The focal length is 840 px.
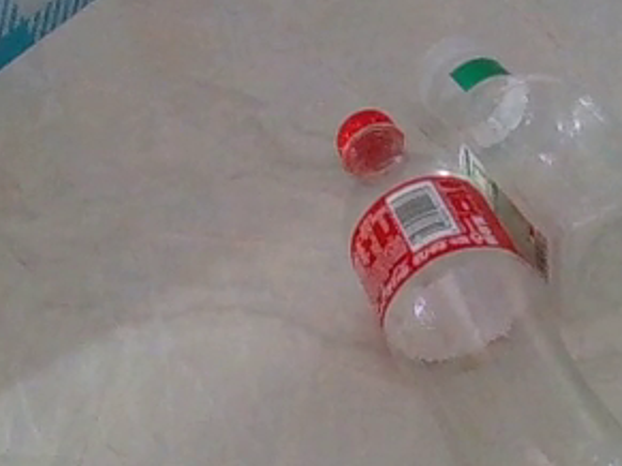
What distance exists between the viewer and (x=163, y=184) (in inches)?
19.05

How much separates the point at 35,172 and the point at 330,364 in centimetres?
25.4

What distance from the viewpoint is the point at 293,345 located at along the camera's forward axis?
379mm

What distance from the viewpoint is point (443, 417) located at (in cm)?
33.5

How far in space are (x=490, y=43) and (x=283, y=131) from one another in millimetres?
133

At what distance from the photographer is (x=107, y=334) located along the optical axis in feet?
1.34

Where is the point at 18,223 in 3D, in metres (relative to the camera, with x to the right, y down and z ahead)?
(-0.171, -0.005, 0.488)

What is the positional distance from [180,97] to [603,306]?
30.2 centimetres

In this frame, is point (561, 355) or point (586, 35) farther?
point (586, 35)

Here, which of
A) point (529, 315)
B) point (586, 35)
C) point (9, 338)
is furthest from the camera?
point (586, 35)

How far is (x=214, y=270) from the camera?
1.393 ft

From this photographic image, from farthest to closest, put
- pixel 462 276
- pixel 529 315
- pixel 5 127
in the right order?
pixel 5 127
pixel 529 315
pixel 462 276

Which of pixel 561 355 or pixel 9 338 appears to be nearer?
pixel 561 355

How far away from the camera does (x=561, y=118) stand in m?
0.40

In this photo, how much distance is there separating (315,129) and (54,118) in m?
0.19

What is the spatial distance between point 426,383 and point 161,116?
26.9 cm

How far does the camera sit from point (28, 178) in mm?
518

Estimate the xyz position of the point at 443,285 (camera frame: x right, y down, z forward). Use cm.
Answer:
(4.9, 2.0, 31.5)

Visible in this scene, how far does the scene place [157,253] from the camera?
44.2 cm

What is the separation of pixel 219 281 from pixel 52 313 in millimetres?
90

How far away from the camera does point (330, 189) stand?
450mm

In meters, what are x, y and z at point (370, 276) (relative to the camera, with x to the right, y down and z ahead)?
(0.024, 0.018, 0.340)

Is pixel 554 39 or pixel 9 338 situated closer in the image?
pixel 9 338
